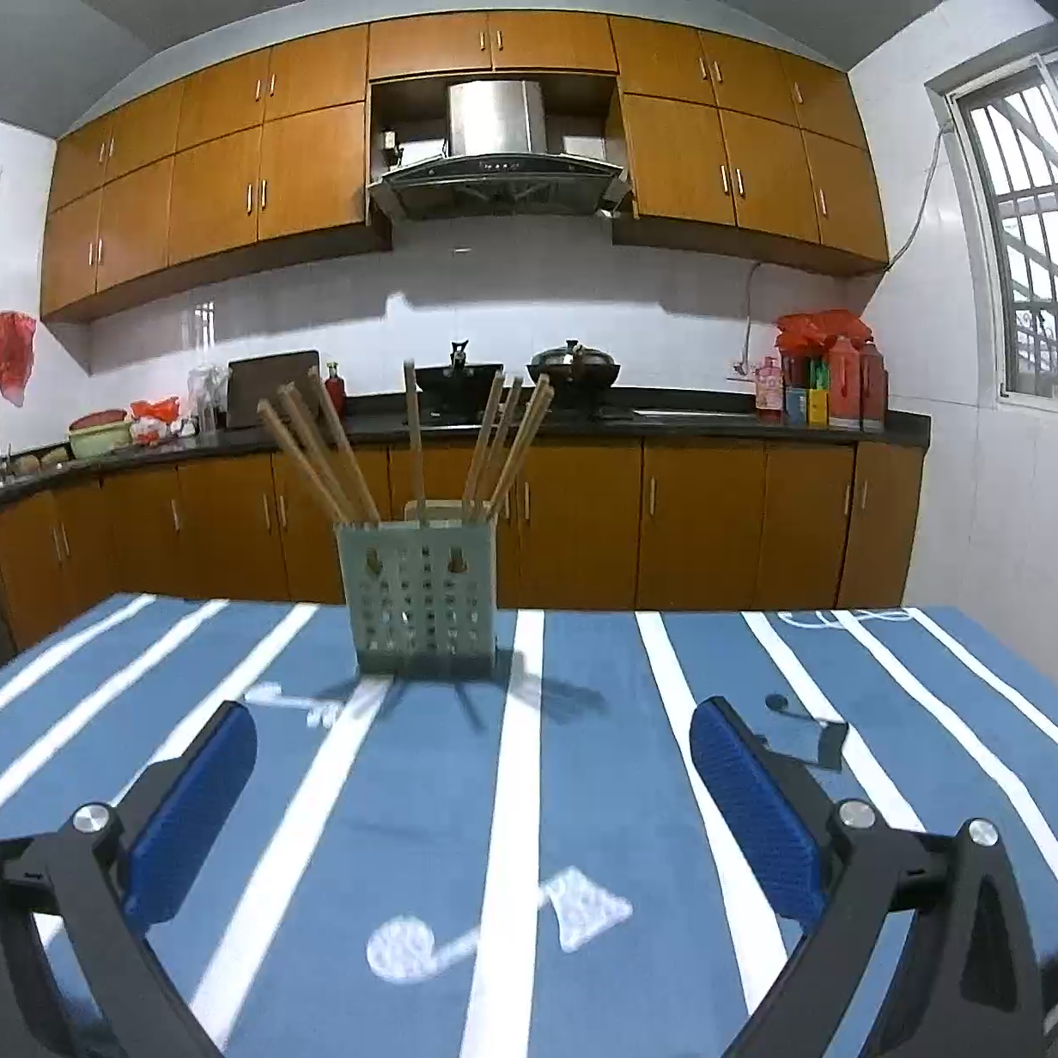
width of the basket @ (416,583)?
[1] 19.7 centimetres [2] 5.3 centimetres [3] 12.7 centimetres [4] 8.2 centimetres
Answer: [3] 12.7 centimetres
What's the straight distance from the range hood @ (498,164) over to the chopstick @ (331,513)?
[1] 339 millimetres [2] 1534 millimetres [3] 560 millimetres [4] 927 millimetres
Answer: [2] 1534 millimetres
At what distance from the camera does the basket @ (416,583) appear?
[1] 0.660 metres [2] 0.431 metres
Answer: [2] 0.431 metres
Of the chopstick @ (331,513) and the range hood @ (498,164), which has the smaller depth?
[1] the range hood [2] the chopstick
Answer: [2] the chopstick
